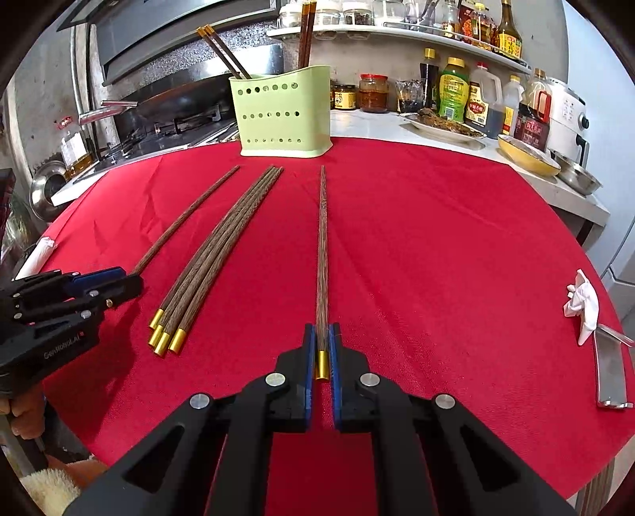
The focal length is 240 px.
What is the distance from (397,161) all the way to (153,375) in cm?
36.0

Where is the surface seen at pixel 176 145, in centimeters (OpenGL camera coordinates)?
(-35.9, 31.1, -47.0)

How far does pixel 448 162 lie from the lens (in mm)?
318

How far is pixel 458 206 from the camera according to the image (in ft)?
0.745

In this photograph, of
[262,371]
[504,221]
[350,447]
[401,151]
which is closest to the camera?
[350,447]

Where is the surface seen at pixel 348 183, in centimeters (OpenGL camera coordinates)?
(3.1, 9.8, -26.0)

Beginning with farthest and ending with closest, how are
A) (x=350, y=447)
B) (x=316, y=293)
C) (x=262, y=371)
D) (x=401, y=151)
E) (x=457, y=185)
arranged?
(x=401, y=151) → (x=457, y=185) → (x=316, y=293) → (x=262, y=371) → (x=350, y=447)

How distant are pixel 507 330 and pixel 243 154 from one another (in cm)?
40.7

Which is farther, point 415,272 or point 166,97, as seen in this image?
point 166,97

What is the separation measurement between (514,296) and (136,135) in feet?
3.942

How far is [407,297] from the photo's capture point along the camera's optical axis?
0.151 meters

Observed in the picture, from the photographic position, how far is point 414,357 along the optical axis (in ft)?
0.402

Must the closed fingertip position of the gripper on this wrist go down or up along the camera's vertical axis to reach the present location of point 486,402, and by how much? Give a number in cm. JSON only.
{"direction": "down", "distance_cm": 3.6}

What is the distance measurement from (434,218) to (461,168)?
0.576 feet

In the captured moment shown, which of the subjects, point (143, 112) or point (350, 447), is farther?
point (143, 112)

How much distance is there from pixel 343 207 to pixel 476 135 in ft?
1.529

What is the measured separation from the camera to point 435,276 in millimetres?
162

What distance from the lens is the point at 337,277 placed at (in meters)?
0.166

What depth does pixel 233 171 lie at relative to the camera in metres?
0.301

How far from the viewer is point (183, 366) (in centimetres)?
12.1

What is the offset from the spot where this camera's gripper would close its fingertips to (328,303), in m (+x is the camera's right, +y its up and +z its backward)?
(0.004, 0.017, -0.022)

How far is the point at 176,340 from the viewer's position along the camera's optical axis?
12.6 cm

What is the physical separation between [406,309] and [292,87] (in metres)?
0.301

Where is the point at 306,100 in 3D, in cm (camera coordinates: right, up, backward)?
(-1.9, 22.4, -26.4)

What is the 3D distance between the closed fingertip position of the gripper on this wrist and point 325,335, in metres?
0.003

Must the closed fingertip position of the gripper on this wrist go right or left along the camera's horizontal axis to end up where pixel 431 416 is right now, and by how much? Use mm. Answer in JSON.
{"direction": "right", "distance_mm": 34}
